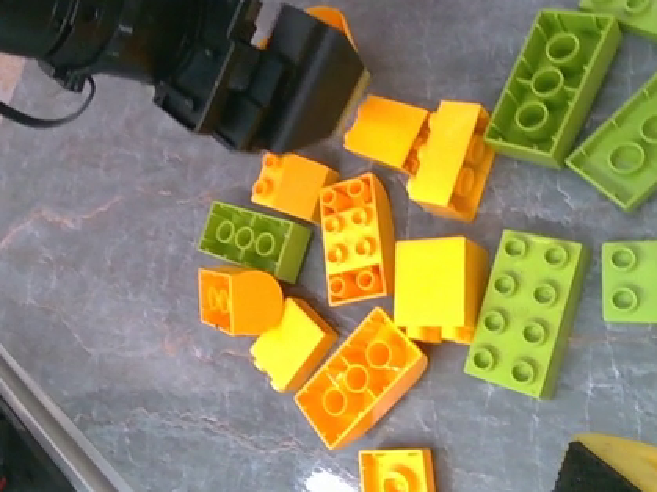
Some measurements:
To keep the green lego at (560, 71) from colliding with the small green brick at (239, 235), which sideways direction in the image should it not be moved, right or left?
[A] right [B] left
B
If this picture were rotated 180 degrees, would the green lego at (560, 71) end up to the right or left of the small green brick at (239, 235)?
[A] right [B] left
B
